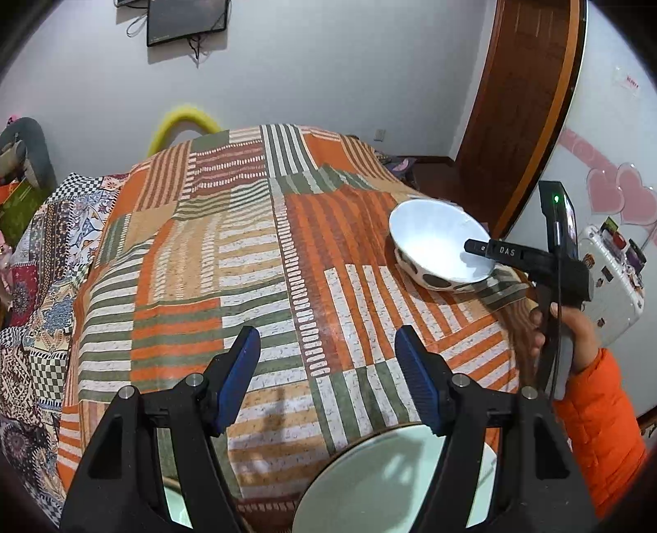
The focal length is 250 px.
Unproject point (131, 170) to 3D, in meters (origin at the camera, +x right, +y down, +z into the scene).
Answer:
(-0.592, -0.283, 0.542)

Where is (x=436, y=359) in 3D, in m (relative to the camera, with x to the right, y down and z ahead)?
(0.043, 0.038, 0.090)

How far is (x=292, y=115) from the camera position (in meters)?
1.293

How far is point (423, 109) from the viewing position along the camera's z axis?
5.163 feet

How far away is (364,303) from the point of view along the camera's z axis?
0.261 metres

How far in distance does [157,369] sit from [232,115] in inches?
54.04

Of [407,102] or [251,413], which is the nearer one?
[251,413]

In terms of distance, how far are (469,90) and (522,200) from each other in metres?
1.293

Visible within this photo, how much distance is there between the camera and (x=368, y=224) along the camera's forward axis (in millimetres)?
334

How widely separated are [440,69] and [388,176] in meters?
1.564

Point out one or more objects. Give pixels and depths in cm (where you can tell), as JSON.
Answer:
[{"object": "pale plate", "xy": [390, 484]}, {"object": "white bowl", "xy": [435, 242], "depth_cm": 33.4}, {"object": "table", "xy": [246, 246], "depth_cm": 30.0}, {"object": "white suitcase", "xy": [608, 279]}, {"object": "brown door", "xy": [522, 103]}]

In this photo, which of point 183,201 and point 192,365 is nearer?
point 192,365

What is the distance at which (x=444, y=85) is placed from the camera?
144.0 cm

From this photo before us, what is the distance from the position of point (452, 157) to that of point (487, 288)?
2215 mm

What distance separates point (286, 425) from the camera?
0.177 m

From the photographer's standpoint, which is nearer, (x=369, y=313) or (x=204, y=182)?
(x=369, y=313)

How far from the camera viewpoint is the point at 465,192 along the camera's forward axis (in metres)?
1.784

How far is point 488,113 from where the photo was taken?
1.447 m
